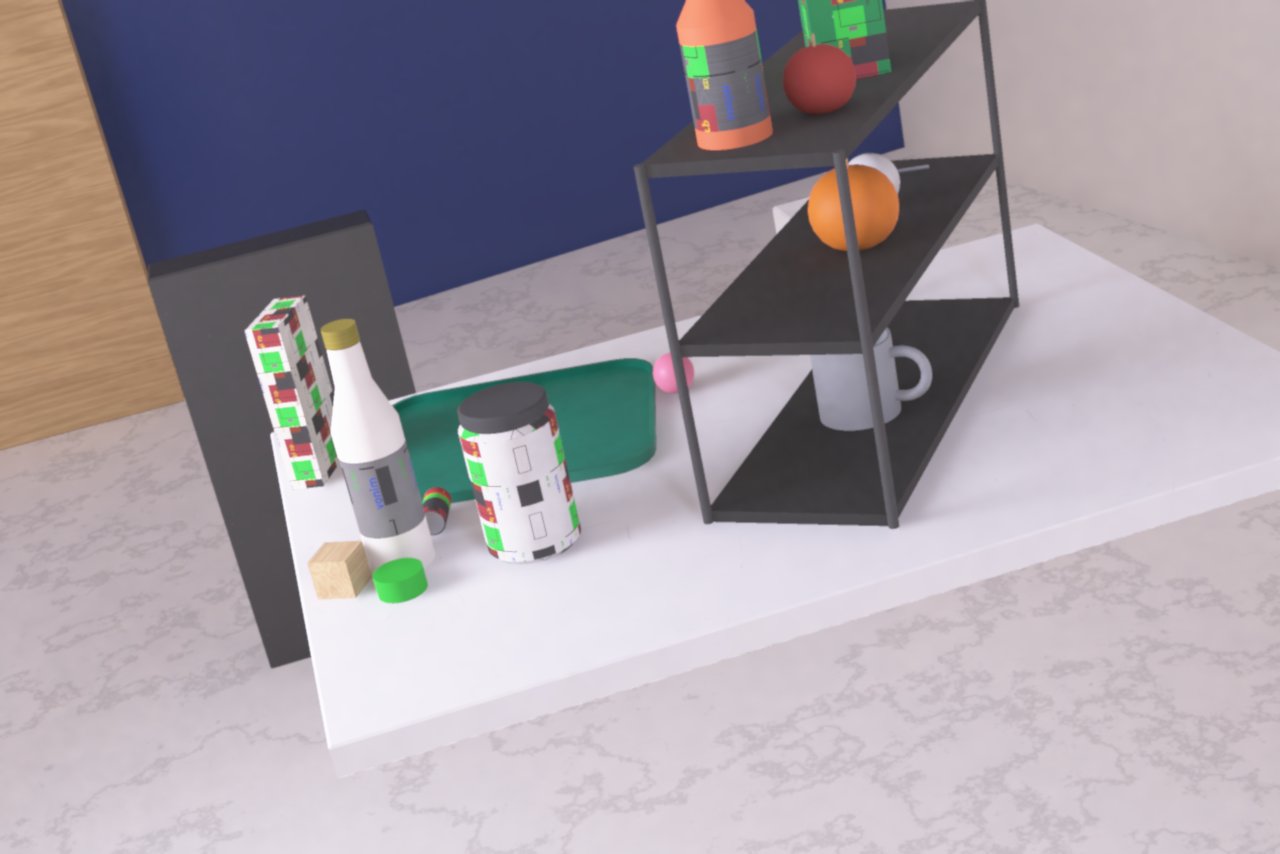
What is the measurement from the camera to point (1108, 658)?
284.7cm

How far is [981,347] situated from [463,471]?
0.530 metres

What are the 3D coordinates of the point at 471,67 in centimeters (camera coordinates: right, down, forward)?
(-48.0, -102.5, 505.2)

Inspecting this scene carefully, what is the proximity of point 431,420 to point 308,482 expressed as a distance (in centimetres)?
16.3

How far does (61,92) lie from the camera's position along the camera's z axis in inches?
174.32

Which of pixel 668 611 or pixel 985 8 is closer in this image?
pixel 668 611

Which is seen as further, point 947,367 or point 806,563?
point 947,367

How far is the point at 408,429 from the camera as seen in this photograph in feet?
6.163

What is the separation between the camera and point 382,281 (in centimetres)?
312.8

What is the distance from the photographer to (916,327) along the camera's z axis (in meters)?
1.849

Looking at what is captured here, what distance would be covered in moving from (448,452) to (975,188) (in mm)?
587

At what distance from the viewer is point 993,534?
1442 mm

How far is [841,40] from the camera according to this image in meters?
1.537

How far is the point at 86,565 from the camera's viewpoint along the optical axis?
12.884 feet

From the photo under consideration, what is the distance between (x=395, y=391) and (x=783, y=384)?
1.518m

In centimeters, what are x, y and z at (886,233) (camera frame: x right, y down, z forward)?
(22.2, -17.5, 159.9)

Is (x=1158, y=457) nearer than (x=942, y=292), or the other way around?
(x=1158, y=457)
